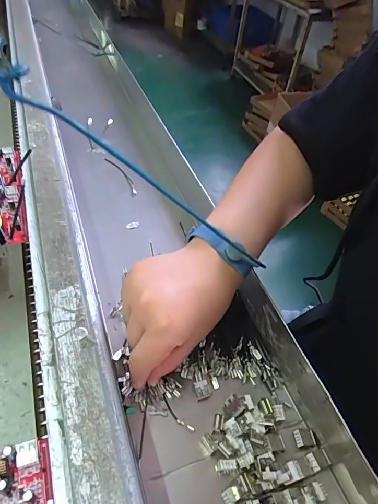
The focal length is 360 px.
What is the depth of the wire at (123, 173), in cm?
53.0
